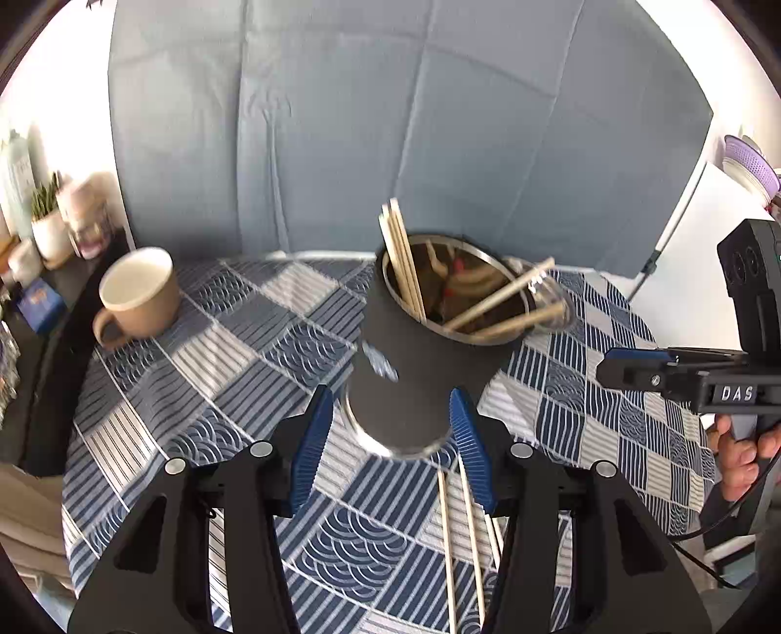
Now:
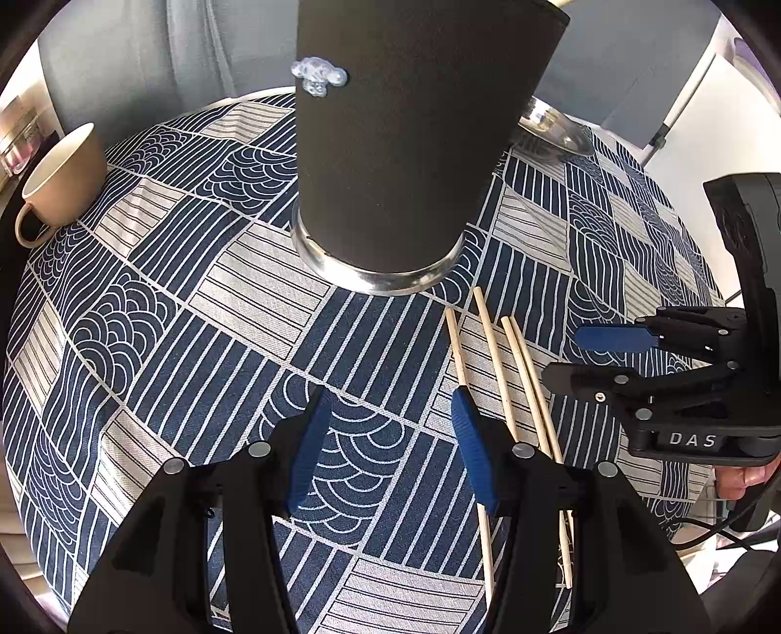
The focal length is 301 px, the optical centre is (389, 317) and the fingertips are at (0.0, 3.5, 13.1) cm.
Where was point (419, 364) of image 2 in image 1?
[418, 503]
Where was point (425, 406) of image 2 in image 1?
[420, 529]
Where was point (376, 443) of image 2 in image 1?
[389, 548]
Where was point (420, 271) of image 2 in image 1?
[425, 444]
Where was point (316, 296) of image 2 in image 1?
[357, 458]
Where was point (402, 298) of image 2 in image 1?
[411, 462]
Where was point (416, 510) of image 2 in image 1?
[410, 588]
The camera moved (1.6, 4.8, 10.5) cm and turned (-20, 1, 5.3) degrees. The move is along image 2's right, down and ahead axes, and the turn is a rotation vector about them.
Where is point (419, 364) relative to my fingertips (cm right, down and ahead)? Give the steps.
Same point in image 1: (418, 503)
Lens distortion: too large to triangulate
Depth: about 15.9 cm
Right of the camera = (x - centre x) * depth / focal length = (419 - 389) * 15.9 / 301 = 1.6 cm
Down from the camera = (y - centre y) * depth / focal length = (364 - 317) * 15.9 / 301 = 2.5 cm
Offset = (right, down, depth) - fingertips = (1.6, 2.5, 15.9) - (0.0, 3.5, 13.1) = (1.6, -1.0, 2.8) cm
If I closed now, would that point be between the fingertips? no
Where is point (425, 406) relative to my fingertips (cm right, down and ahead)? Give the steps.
Same point in image 1: (420, 529)
Lens distortion: too large to triangulate
Depth: about 14.9 cm
Right of the camera: about 1.9 cm
Down from the camera: about 4.6 cm
Offset = (right, down, depth) - fingertips = (1.9, 4.6, 14.9) - (0.0, 3.5, 13.1) = (1.9, 1.1, 1.8) cm
If I closed now, would that point be between the fingertips? maybe
